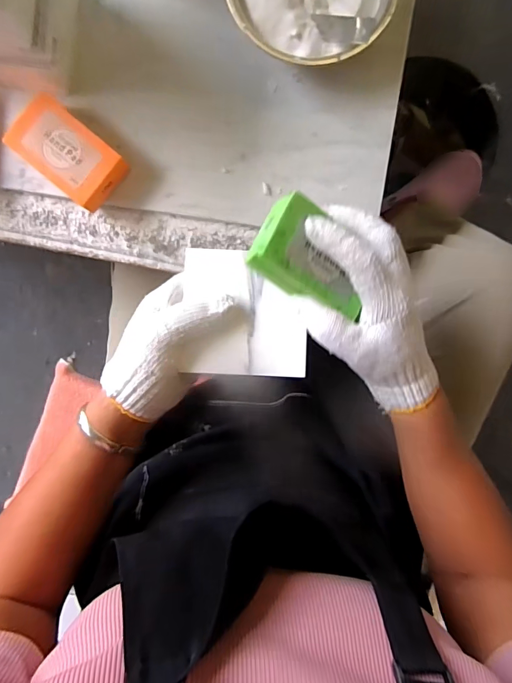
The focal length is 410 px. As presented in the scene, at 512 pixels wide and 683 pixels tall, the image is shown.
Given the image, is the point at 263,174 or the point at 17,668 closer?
the point at 17,668

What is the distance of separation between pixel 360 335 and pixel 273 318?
0.231ft

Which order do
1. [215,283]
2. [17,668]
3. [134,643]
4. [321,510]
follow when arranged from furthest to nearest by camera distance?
1. [321,510]
2. [215,283]
3. [17,668]
4. [134,643]

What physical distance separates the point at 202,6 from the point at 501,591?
0.58 metres

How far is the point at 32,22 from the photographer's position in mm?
322

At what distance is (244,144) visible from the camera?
400 millimetres

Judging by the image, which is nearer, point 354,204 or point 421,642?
point 421,642

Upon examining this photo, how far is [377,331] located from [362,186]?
0.18 m

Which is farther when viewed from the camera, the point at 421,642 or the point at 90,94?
the point at 90,94

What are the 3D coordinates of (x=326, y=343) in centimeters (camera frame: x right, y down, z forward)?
(5.3, 0.2, 30.9)

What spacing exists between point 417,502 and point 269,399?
0.592 feet

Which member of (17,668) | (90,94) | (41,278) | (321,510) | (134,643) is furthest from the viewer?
(41,278)

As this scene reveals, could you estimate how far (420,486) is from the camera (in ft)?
1.19

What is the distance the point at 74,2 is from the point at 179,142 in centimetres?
15.2

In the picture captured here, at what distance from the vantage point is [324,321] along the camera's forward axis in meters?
0.30

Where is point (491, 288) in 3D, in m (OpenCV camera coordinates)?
(0.231, -0.052, 0.402)

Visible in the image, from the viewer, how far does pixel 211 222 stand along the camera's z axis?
416 millimetres

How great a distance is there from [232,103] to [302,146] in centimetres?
7.9

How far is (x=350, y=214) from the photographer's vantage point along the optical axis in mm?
303

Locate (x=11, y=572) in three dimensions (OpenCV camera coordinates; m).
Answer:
(-0.185, 0.174, 0.310)

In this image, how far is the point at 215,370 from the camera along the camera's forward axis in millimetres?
327

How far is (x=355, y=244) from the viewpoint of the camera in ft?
0.92

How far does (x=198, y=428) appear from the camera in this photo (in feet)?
1.53
